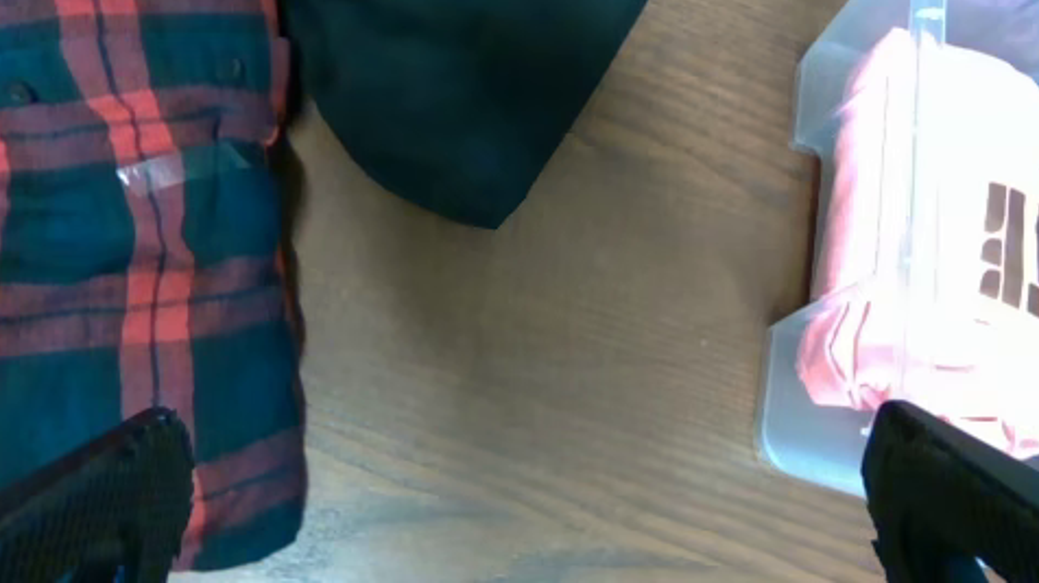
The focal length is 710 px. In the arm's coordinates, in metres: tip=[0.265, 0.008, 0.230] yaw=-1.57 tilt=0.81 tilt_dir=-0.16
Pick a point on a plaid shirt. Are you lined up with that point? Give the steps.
Plaid shirt: pixel (51, 49)
Where the gripper would land, going straight down: (417, 439)
Error right in the picture ≈ -0.150 m
Error up in the picture ≈ 0.138 m
Picture right, in the arm's axes = (cos(yaw), sin(yaw)) = (cos(-1.57), sin(-1.57)) = (0.001, -1.000)
Picture up, in the arm's axes = (-sin(yaw), cos(yaw)) = (1.000, 0.001)
Move = error right * picture right + error up * picture up = -0.150 * (0.001, -1.000) + 0.138 * (1.000, 0.001) = (0.138, 0.150) m
New position = tip + move = (0.265, 0.008) + (0.138, 0.150) = (0.403, 0.158) m
Distance to move = sqrt(0.138^2 + 0.150^2) = 0.204 m
Lined up (within 0.02 m)? 0.204 >= 0.02, so no
